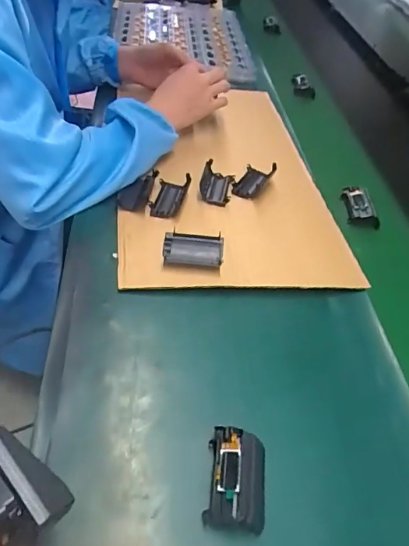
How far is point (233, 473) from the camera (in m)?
0.347
